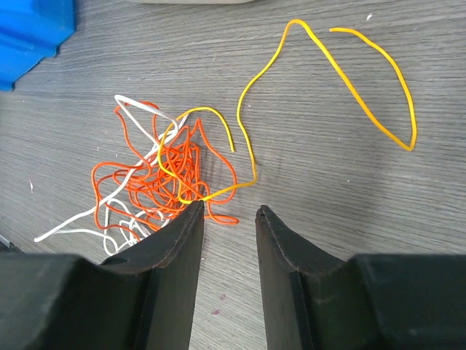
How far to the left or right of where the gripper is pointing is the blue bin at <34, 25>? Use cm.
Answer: 21.7cm to the left
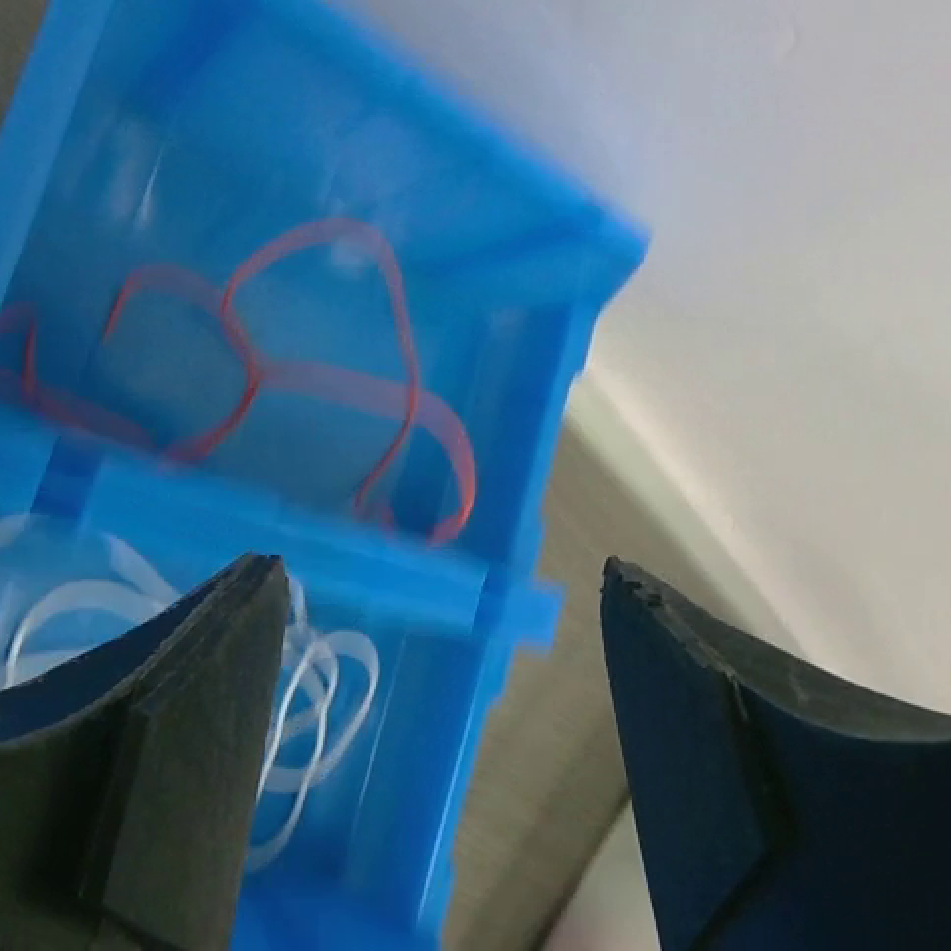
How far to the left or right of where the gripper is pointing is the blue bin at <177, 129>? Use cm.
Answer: 9.8cm to the left
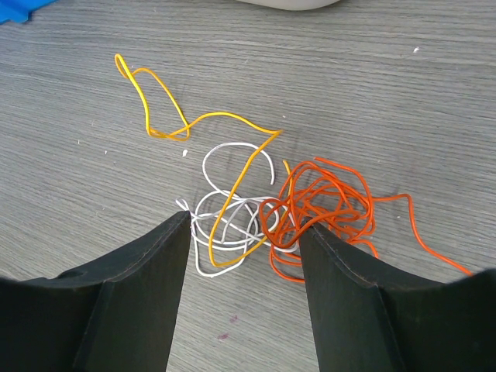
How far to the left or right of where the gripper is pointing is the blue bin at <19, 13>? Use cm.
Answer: 22.6cm to the left
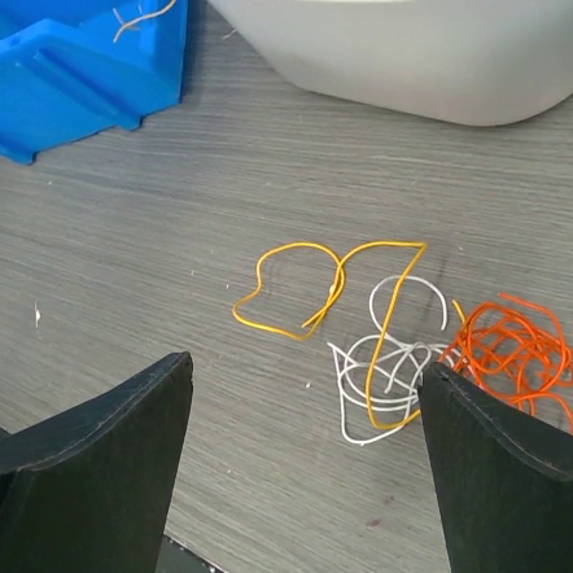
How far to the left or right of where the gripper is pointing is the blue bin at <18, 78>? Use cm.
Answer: 21.2cm to the left
